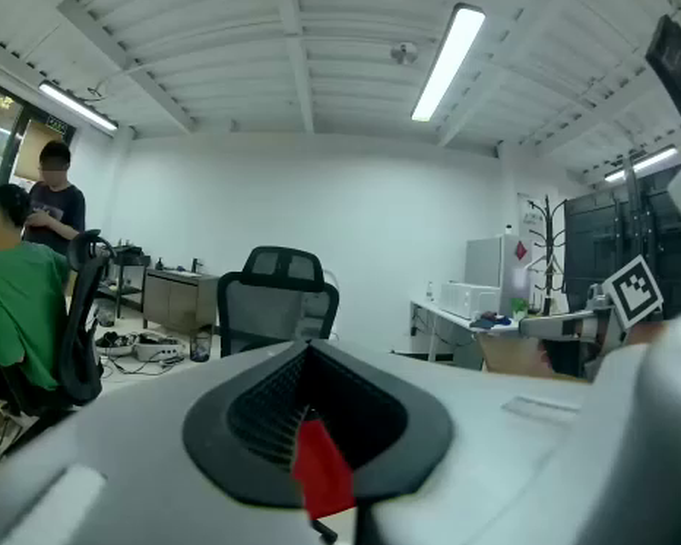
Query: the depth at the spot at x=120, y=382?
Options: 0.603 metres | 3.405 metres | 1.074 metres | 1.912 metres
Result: 1.074 metres
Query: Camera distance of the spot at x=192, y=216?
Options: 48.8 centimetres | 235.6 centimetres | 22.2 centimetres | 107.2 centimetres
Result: 235.6 centimetres
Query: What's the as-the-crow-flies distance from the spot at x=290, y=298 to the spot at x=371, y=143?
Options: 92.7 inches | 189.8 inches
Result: 92.7 inches
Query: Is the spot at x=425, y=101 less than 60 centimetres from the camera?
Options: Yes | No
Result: No
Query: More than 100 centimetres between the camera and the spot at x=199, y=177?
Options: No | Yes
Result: Yes
